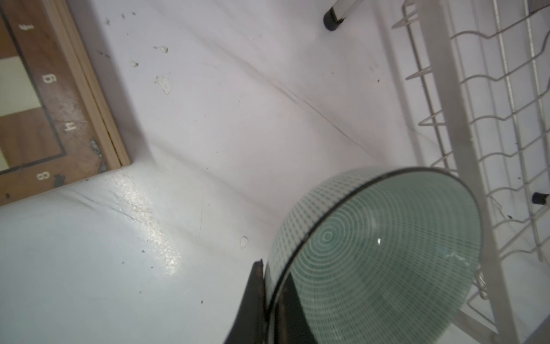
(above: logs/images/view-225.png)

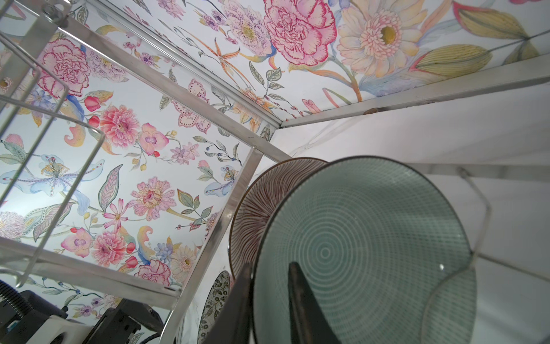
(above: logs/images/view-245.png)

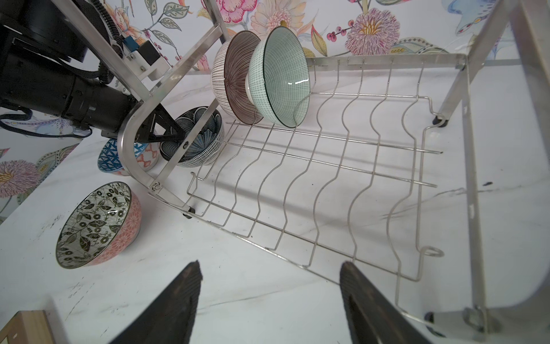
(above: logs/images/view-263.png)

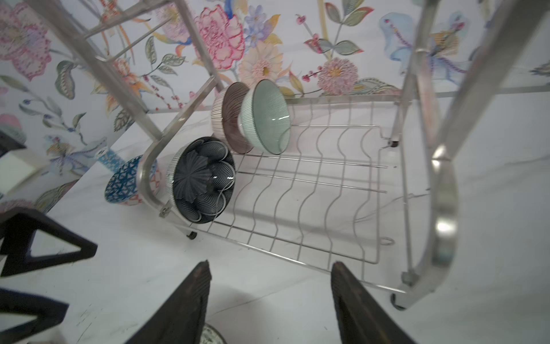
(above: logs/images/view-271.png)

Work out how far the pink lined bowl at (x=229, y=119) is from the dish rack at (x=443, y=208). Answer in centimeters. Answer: It's about 27.1 centimeters.
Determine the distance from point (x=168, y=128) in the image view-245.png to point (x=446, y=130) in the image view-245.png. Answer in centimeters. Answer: Somewhere around 74.3 centimeters.
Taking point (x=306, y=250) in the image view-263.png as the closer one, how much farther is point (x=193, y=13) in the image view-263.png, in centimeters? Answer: It's 24.6 centimeters deeper.
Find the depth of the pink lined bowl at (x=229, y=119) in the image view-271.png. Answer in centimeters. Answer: Around 30.8 centimeters.
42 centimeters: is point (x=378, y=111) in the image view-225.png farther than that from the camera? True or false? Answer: False.
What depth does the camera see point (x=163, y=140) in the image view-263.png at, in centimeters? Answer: Close to 30.8 centimeters.
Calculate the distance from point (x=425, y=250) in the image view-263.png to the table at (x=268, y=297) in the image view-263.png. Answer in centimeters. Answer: Somewhere around 17.2 centimeters.
